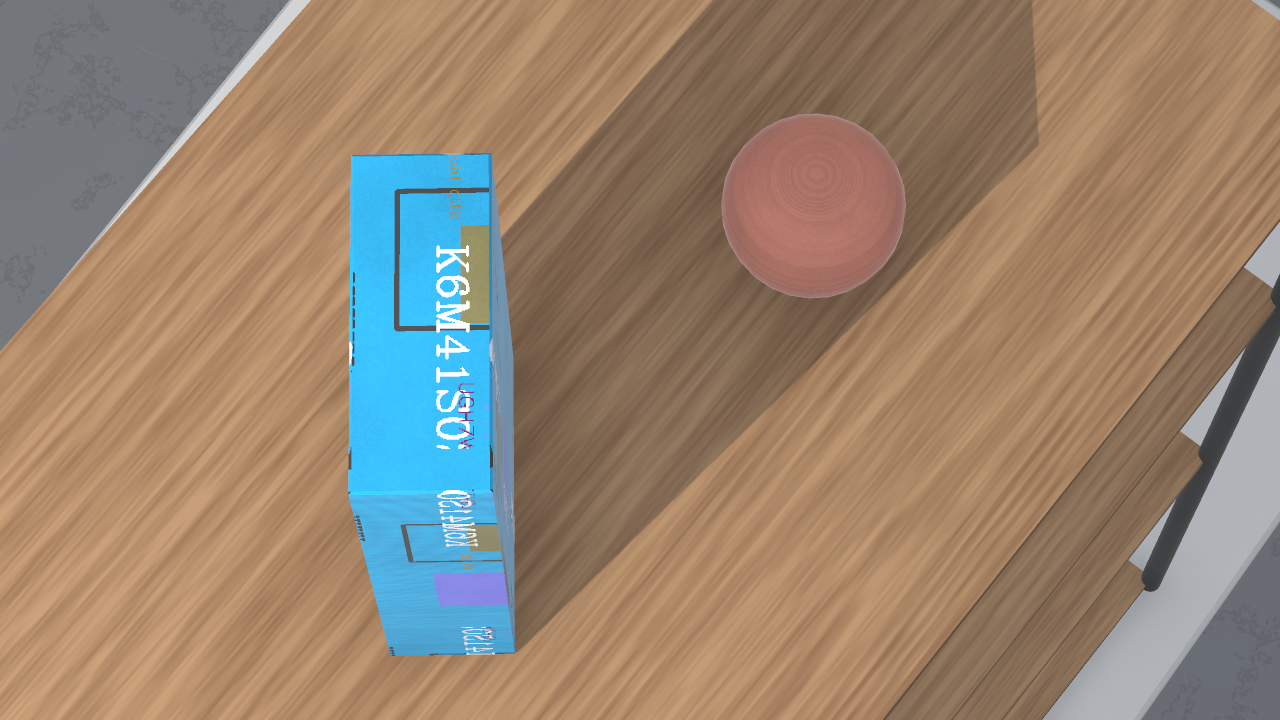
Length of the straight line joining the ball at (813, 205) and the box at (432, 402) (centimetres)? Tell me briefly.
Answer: It comes to 19 cm.
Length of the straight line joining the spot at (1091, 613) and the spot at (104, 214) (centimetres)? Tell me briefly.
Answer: It comes to 112 cm.
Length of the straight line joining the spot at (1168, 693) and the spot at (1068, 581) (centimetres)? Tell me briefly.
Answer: It comes to 106 cm.
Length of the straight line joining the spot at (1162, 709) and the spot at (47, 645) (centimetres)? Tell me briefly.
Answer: It comes to 155 cm.
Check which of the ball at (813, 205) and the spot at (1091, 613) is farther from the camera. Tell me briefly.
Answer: Probably the spot at (1091, 613).
